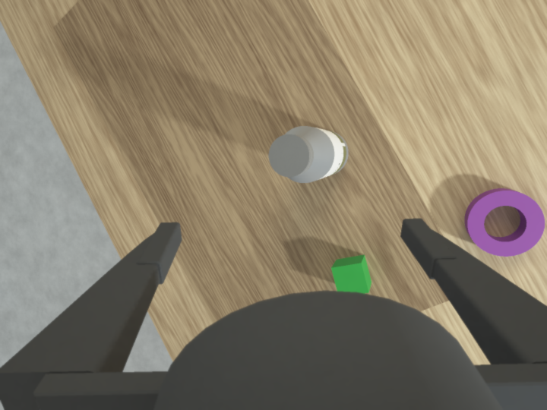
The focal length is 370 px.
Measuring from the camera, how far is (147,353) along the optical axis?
4.460 feet

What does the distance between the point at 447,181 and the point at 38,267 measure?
161.0cm

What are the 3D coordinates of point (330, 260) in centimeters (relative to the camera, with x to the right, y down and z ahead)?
(6.1, 5.9, 39.7)

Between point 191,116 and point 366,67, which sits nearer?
point 366,67

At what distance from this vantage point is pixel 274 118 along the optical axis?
15.54 inches

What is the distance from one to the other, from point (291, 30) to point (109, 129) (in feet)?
0.847

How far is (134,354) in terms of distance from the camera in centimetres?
138.1

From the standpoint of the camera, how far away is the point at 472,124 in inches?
13.18

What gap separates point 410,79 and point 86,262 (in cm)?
138.0

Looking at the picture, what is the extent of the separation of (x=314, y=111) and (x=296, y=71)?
0.045 metres

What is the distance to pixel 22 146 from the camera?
142.0cm

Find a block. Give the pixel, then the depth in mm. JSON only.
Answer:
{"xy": [352, 274], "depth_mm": 360}

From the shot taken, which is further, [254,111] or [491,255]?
[254,111]

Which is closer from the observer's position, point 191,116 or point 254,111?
point 254,111

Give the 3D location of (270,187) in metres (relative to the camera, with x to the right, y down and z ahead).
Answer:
(-0.004, -0.019, 0.408)

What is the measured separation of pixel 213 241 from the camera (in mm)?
442

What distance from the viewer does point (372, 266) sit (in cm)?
38.2

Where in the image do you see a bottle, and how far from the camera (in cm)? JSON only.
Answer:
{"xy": [308, 154], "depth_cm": 25.6}

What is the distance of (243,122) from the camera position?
40.7 centimetres
